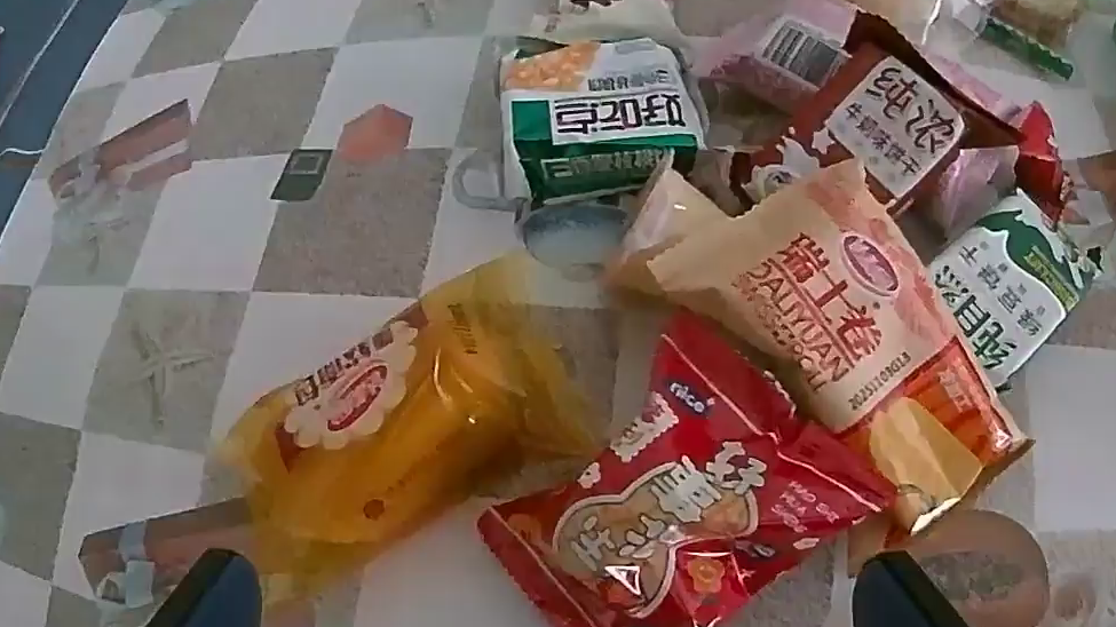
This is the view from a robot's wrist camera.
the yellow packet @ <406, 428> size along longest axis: 0.093 m
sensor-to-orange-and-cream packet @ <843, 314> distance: 0.157 m
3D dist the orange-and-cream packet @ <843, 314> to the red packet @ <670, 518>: 0.063 m
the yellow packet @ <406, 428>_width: 0.049 m
